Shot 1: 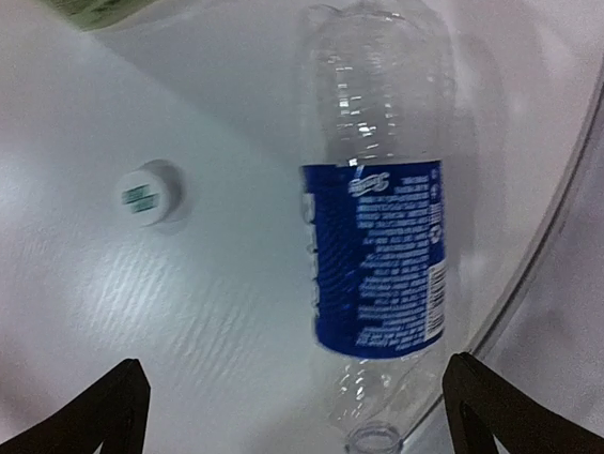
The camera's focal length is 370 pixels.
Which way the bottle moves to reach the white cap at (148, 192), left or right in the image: left.
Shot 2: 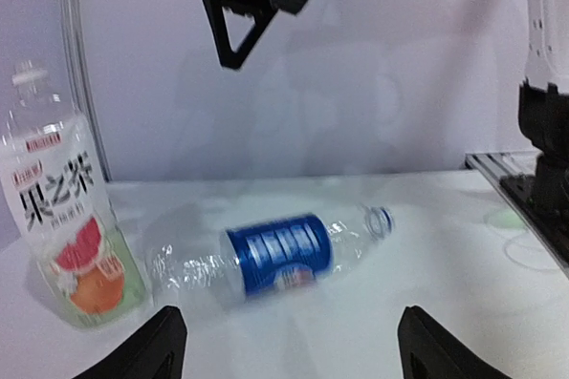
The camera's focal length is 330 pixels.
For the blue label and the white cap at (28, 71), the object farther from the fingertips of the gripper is the white cap.
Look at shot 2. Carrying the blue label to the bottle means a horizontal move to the left in the frame.
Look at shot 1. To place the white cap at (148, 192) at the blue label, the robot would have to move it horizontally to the right in the image.
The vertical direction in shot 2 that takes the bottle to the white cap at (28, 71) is up.
